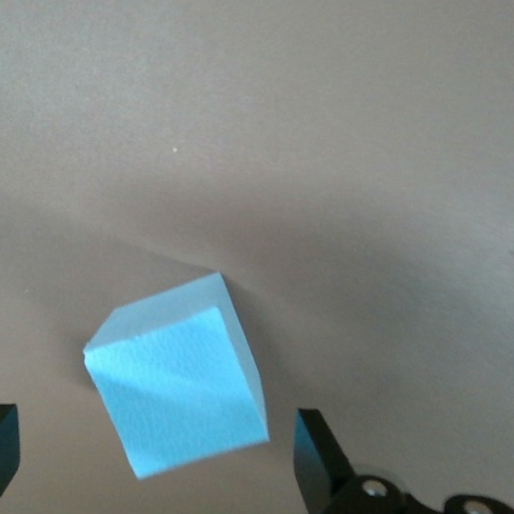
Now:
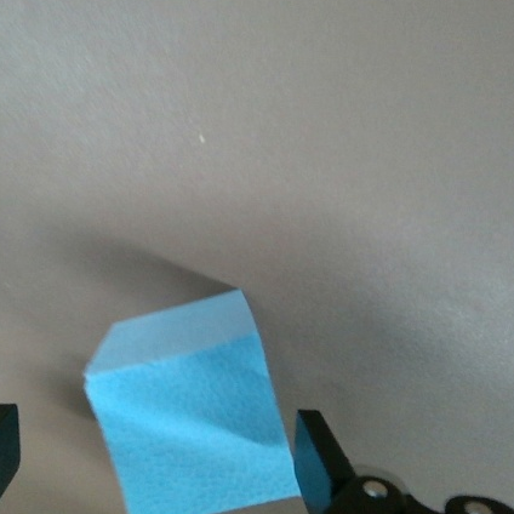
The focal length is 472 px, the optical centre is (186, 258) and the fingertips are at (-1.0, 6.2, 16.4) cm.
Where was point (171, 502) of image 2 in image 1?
[162, 451]
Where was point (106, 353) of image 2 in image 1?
[98, 333]
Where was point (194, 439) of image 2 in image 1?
[176, 398]
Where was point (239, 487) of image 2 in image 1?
[216, 436]
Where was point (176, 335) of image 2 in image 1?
[157, 313]
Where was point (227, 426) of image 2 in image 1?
[203, 386]
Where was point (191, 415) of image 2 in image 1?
[172, 379]
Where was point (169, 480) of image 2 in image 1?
[158, 433]
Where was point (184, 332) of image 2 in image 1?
[165, 311]
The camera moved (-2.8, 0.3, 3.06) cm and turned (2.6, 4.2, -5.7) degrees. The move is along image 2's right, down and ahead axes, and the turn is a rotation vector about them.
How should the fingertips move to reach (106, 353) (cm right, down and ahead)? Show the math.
Match in image 1: (98, 333)
Lens distortion: small
With the camera's turn undone = (98, 333) rotated by (-2.6, -4.2, 5.7) degrees = (52, 345)
Parallax in x = 52 - 106 = -54 px
Pixels from centre = 52 - 186 = -134 px
Depth = (focal length · move right - pixels from centre · move ahead) / parallax = (472 · (-2.8) - (-134) · 3.06) / (-54) = (-1321.6 - (-410.04)) / (-54) = -911.56 / (-54) = 16.9 cm
Right of the camera = (x - centre x) · depth / focal length = (106 - 186) · 16.9 / 472 = -2.9 cm
Down from the camera = (y - centre y) · depth / focal length = (353 - 258) · 16.9 / 472 = 3.4 cm
Offset = (right, down, depth) - fingertips = (-2.9, 3.4, 16.9) - (-1.0, 6.2, 16.4) = (-1.9, -2.8, 0.5) cm
Between the fingers? no
